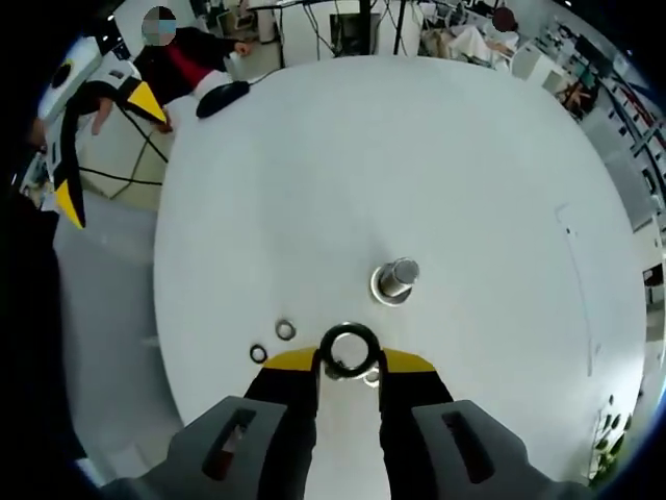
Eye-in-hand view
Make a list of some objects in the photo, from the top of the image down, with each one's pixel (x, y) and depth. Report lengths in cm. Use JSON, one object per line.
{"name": "black computer mouse", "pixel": [219, 98], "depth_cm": 27.5}
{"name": "metal cylinder", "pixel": [398, 277], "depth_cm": 13.2}
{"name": "silver metal ring", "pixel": [376, 290], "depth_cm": 18.3}
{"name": "silver metal ring", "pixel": [285, 330], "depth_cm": 18.7}
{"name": "silver metal ring", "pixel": [372, 377], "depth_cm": 17.1}

